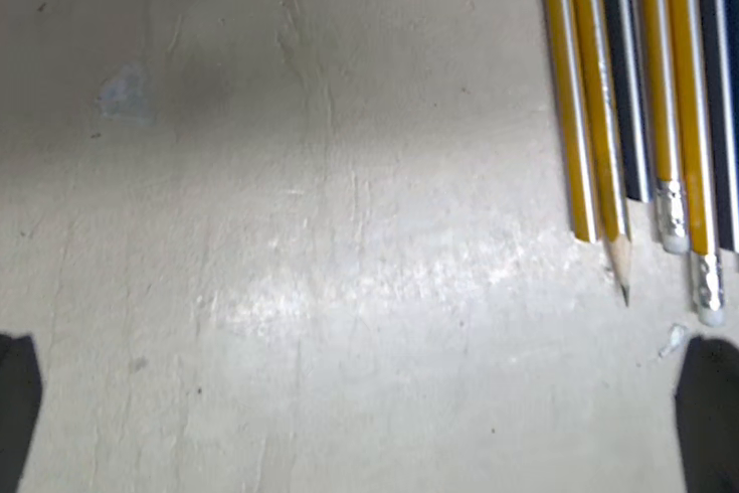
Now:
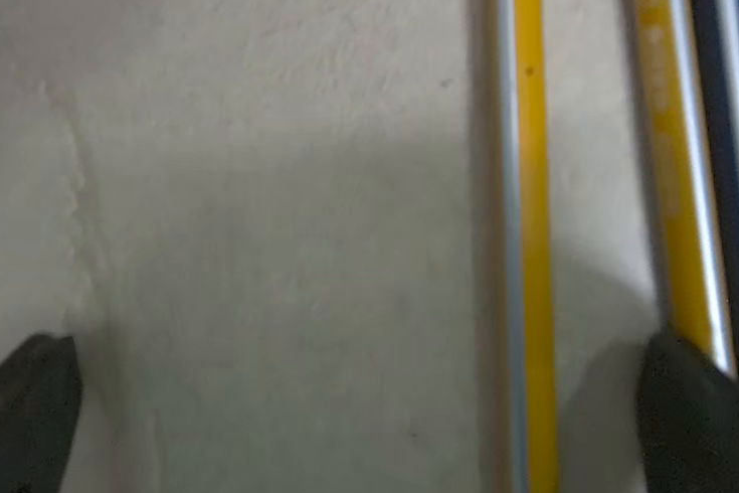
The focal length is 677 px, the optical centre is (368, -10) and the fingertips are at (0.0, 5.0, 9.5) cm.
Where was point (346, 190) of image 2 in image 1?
out of view
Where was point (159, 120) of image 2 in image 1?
out of view
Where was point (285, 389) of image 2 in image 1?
[396, 69]
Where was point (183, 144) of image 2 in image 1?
out of view
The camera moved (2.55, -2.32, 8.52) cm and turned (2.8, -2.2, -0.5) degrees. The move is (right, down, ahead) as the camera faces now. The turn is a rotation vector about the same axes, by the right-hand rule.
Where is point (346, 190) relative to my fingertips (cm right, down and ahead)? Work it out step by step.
Same point in image 1: out of view, so can't triangulate
Estimated depth ≈ 9.3 cm
Right of the camera = (x − centre x) × depth / focal length = (346 − 368) × 9.3 / 677 = -0.3 cm
Down from the camera = (y − centre y) × depth / focal length = (190 − (-10)) × 9.3 / 677 = 2.7 cm
From the fingertips = (right, down, depth) − fingertips = (-0.3, 2.7, 9.3) − (0.0, 5.0, 9.5) = (-0.3, -2.3, -0.2) cm
Between the fingers? no
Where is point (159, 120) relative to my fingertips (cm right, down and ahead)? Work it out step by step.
Same point in image 1: out of view, so can't triangulate
Estimated depth ≈ 9.5 cm
Right of the camera = (x − centre x) × depth / focal length = (159 − 368) × 9.5 / 677 = -2.9 cm
Down from the camera = (y − centre y) × depth / focal length = (120 − (-10)) × 9.5 / 677 = 1.8 cm
From the fingertips = (right, down, depth) − fingertips = (-2.9, 1.8, 9.5) − (0.0, 5.0, 9.5) = (-2.9, -3.2, 0.0) cm
Between the fingers? no
